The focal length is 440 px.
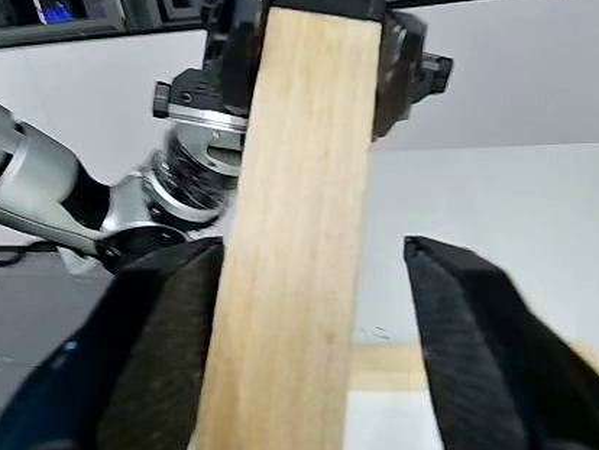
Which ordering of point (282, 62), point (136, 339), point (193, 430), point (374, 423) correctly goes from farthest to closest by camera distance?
point (374, 423) → point (282, 62) → point (193, 430) → point (136, 339)

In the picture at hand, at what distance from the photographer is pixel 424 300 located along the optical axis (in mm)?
85

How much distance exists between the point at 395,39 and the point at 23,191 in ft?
0.990

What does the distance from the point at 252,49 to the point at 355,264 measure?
0.242ft

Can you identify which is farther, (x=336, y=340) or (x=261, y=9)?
(x=261, y=9)

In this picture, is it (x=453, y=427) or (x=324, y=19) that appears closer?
(x=453, y=427)

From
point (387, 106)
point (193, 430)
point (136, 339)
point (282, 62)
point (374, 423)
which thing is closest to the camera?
point (136, 339)

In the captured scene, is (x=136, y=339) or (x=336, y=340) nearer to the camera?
(x=136, y=339)

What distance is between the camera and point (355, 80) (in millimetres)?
119

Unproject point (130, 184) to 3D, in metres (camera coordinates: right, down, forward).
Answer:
(-0.144, -0.035, 0.387)

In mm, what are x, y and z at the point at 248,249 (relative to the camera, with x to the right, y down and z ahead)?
(-11, 5, 97)

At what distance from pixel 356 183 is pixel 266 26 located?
58 mm

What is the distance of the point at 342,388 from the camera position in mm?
85

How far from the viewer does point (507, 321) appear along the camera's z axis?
65 millimetres

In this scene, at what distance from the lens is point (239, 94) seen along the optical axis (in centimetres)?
14.3

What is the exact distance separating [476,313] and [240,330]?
44 mm

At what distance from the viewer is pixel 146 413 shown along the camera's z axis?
0.214 ft

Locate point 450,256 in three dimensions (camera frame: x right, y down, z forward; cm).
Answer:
(2.9, 0.6, 8.2)

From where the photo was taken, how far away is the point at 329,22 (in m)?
0.128

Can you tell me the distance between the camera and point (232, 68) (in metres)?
0.138

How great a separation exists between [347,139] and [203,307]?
0.054m

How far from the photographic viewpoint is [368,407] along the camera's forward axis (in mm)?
339

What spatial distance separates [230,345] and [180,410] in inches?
0.59
